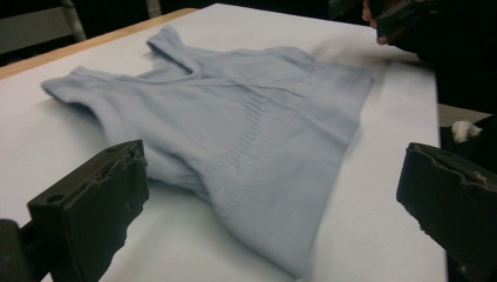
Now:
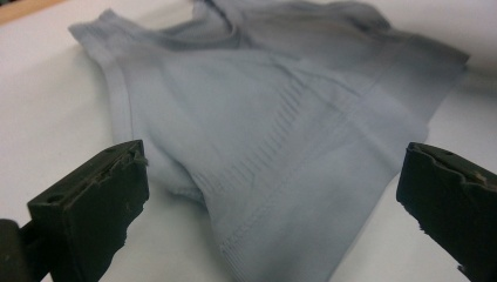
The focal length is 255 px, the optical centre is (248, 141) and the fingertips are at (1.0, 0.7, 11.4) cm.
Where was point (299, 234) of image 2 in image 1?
[284, 198]
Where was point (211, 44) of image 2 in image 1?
[178, 80]
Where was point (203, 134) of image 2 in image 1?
[188, 137]
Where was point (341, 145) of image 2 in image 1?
[299, 133]
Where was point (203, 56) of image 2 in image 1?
[175, 84]
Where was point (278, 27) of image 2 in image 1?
[229, 66]
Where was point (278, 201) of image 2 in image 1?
[261, 175]
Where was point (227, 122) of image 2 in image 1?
[206, 128]
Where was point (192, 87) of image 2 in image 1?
[171, 106]
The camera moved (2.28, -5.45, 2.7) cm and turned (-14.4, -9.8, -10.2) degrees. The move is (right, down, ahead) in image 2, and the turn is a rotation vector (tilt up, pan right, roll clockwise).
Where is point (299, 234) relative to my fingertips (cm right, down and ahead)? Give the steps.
Match in image 1: (284, 198)
Lens distortion: small
Without the rotation = (284, 198) rotated by (14.4, 9.8, 10.2) degrees = (323, 143)
Shift in y = 143 - 234 = -91 px
Pixels from centre = 143 - 141 = 2 px
Depth = (focal length × move down - pixels from centre × move ahead) / shift = (255 × (-5.45) - 2 × 2.7) / (-91) = (-1389.75 - 5.4) / (-91) = -1395.15 / (-91) = 15.3 cm
Right of the camera = (x - centre x) × depth / focal length = (299 - 248) × 15.3 / 255 = 3.1 cm
Down from the camera = (y - centre y) × depth / focal length = (234 - 141) × 15.3 / 255 = 5.6 cm
Offset = (right, down, depth) - fingertips = (3.1, 5.6, 15.3) - (1.0, 0.7, 11.4) = (2.1, 4.9, 3.9) cm
Would the fingertips close on that exact spot? no
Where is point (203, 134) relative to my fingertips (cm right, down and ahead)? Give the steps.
Match in image 1: (188, 137)
Lens distortion: small
Without the rotation = (188, 137) rotated by (14.4, 9.8, 10.2) degrees = (239, 65)
Shift in y = 65 - 134 = -69 px
Pixels from centre = 65 - 141 = -76 px
Depth = (focal length × move down - pixels from centre × move ahead) / shift = (255 × (-5.45) - (-76) × 2.7) / (-69) = (-1389.75 - (-205.2)) / (-69) = -1184.55 / (-69) = 17.2 cm
Right of the camera = (x - centre x) × depth / focal length = (203 - 248) × 17.2 / 255 = -3.0 cm
Down from the camera = (y - centre y) × depth / focal length = (134 - 141) × 17.2 / 255 = -0.5 cm
Offset = (right, down, depth) - fingertips = (-3.0, -0.5, 17.2) - (1.0, 0.7, 11.4) = (-4.0, -1.2, 5.8) cm
Would the fingertips close on that exact spot? no
